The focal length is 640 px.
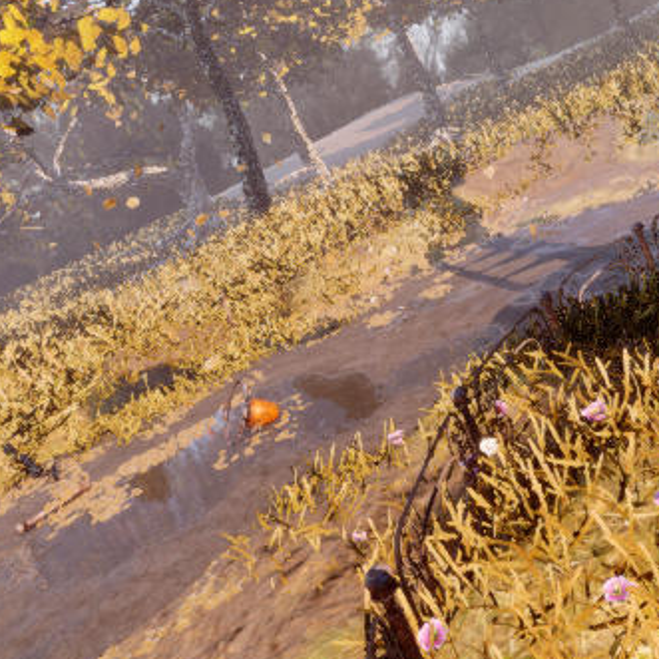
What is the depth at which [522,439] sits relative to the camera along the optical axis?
613 centimetres

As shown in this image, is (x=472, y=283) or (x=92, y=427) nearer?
(x=472, y=283)

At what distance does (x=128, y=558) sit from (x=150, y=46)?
1744 inches

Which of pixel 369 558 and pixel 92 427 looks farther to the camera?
pixel 92 427

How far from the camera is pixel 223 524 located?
850 centimetres

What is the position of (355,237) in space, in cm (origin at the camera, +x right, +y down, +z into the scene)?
(86, -295, 1991)

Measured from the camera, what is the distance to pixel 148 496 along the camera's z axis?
34.3ft

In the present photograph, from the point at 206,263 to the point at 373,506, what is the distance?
20.3 metres

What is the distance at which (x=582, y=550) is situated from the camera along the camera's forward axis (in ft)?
12.7

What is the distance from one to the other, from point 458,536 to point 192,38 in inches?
1158

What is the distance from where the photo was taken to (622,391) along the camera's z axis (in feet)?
17.6

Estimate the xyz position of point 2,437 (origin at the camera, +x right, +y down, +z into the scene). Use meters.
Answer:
(-6.68, 2.03, 15.09)

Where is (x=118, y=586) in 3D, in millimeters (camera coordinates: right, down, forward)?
(-2294, 2777, 8291)

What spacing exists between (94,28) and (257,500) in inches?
515

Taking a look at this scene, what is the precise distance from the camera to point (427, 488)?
6760 millimetres

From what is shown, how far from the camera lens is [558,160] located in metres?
19.6

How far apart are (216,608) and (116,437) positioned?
8.29 m

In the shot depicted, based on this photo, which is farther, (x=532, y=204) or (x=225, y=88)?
(x=225, y=88)

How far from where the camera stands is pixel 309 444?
9551mm

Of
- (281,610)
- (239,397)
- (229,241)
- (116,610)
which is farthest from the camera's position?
(229,241)

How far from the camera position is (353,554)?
6245mm

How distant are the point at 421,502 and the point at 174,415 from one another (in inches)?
337

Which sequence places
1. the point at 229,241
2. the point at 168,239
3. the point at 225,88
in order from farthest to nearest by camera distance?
1. the point at 168,239
2. the point at 225,88
3. the point at 229,241
